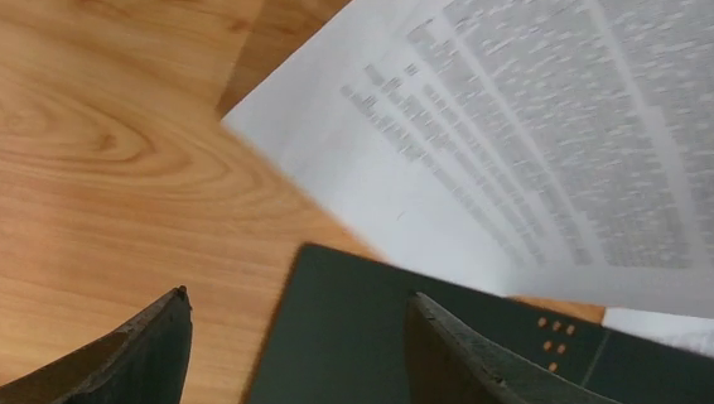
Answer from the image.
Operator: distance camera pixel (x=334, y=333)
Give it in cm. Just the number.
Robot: 30.1
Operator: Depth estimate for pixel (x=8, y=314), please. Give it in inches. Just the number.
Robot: 8.7
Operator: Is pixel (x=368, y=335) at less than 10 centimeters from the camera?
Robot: No.
